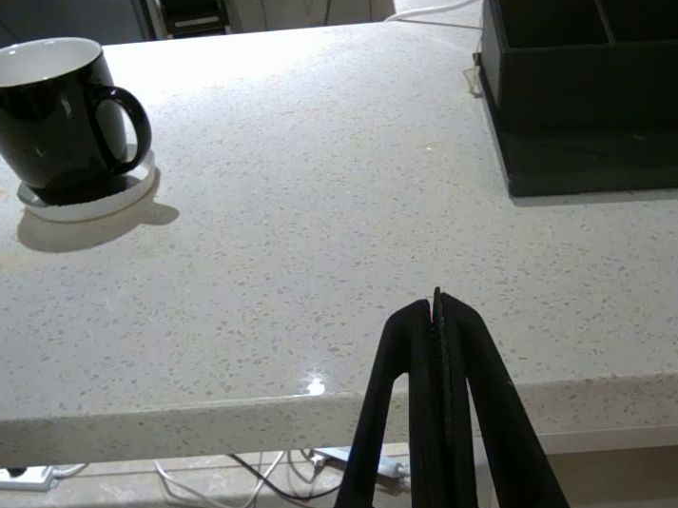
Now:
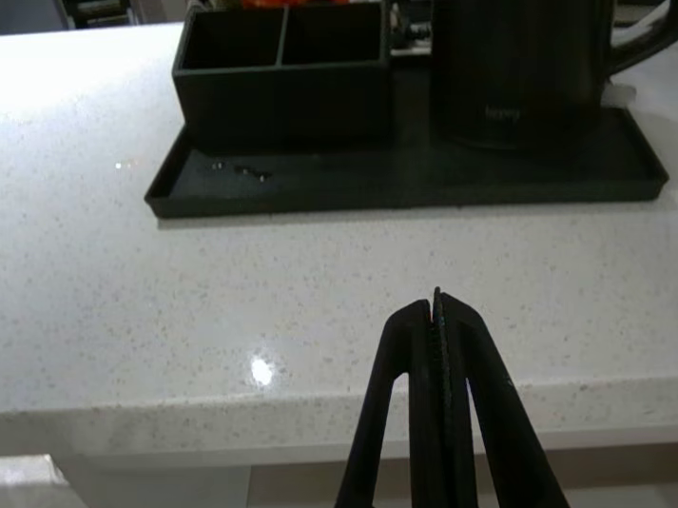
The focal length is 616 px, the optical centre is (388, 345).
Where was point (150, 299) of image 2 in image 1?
[561, 274]
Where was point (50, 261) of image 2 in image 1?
[422, 238]
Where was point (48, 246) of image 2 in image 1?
[411, 224]
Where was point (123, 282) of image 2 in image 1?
[518, 257]
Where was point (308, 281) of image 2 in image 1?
out of view
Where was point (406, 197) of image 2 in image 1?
out of view
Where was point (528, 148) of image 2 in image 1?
out of view
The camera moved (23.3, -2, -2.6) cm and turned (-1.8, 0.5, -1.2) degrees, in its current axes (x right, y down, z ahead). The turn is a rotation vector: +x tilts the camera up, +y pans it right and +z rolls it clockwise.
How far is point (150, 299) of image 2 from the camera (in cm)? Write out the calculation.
In image 1: (561, 274)
Lens distortion: small
Without the rotation = (561, 274) rotated by (1.8, -0.5, 1.2) degrees = (558, 258)
Shift in x = 558 - 150 = 408 px
Pixels from centre = 558 - 388 = 170 px
Depth = (focal length · move right - pixels from centre · move ahead) / shift = (616 · 23.3 - 170 · (-2.6)) / 408 = (14352.8 - (-442)) / 408 = 14794.8 / 408 = 36.3 cm
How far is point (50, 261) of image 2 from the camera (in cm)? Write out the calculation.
In image 1: (422, 238)
Lens distortion: small
Without the rotation = (422, 238) rotated by (1.8, -0.5, 1.2) degrees = (419, 219)
Shift in x = 419 - 50 = 369 px
Pixels from centre = 419 - 388 = 31 px
Depth = (focal length · move right - pixels from centre · move ahead) / shift = (616 · 23.3 - 31 · (-2.6)) / 369 = (14352.8 - (-80.6)) / 369 = 14433.4 / 369 = 39.1 cm
